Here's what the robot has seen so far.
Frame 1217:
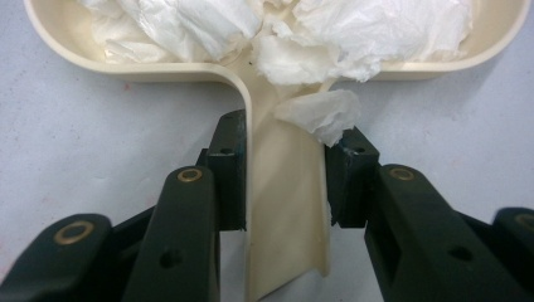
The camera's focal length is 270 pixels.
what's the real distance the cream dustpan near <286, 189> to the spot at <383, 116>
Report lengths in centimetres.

5.1

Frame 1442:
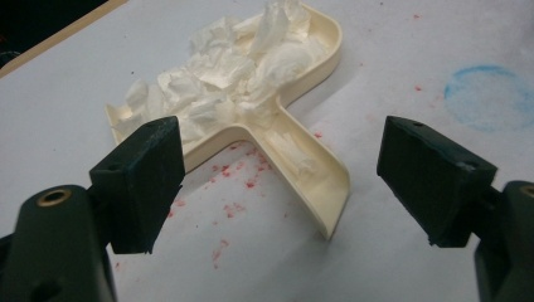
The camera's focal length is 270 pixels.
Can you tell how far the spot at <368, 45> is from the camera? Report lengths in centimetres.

19.5

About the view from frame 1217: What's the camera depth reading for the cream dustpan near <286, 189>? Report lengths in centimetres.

9.0

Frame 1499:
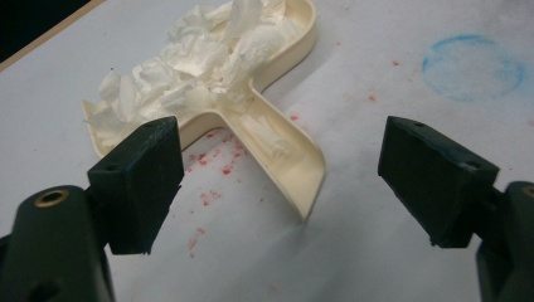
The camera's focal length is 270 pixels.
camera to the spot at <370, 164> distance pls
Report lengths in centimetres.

13.3

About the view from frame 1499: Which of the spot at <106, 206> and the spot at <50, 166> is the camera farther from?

spot at <50, 166>

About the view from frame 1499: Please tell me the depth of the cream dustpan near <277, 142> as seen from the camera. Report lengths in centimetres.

15.2

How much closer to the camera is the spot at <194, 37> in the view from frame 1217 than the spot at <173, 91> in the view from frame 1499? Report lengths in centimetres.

8.2

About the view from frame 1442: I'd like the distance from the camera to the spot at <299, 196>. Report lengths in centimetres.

14.1

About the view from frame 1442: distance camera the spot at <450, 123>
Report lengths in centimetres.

14.9

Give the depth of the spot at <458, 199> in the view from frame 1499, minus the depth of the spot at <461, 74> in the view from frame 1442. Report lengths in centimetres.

-9.5

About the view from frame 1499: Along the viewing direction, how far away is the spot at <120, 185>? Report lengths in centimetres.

6.8

